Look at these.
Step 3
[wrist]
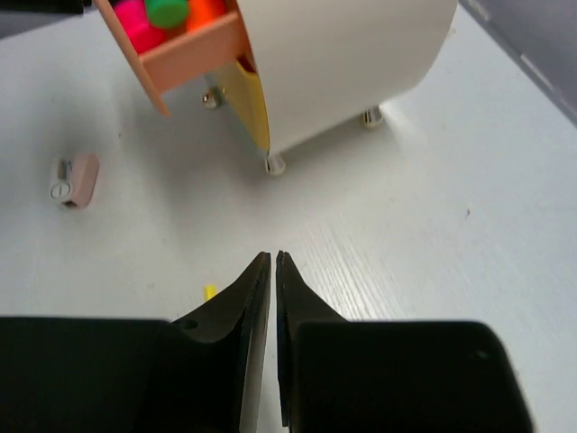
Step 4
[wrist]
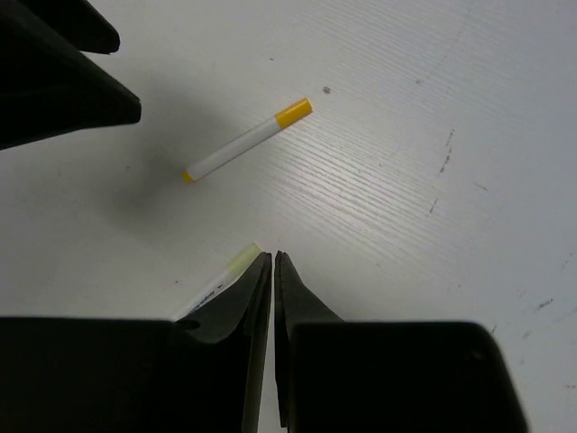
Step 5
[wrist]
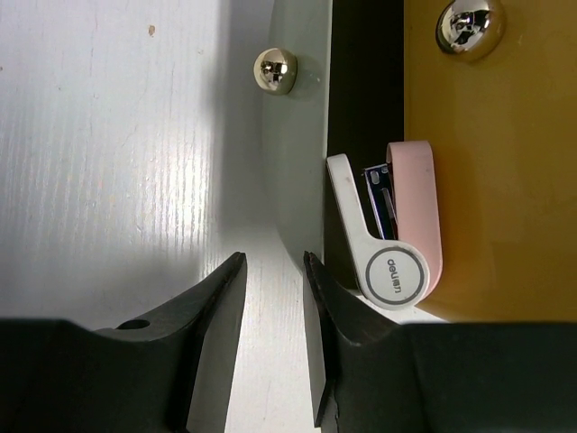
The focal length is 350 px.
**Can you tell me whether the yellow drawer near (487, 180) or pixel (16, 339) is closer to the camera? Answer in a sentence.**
The closer one is pixel (16, 339).

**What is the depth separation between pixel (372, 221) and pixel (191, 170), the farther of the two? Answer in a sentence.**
Pixel (191, 170) is farther by 8 cm.

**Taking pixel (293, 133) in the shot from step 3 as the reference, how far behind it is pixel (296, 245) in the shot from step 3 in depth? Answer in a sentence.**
It's 7 cm deeper.

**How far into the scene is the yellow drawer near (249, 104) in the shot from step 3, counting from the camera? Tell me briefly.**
26 cm.

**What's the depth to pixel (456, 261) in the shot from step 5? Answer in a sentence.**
I'd estimate 14 cm.

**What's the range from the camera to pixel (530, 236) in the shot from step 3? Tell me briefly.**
35 cm.

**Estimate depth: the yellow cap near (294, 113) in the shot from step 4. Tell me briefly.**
About 29 cm.

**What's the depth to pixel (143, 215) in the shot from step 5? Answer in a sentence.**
That's 20 cm.

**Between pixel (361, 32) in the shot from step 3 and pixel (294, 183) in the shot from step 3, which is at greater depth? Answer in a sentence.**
Pixel (294, 183) in the shot from step 3 is further away.

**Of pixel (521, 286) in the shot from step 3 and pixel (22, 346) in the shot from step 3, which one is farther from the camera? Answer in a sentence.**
Pixel (521, 286) in the shot from step 3 is further.

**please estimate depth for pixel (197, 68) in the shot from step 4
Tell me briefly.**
Somewhere near 31 cm.

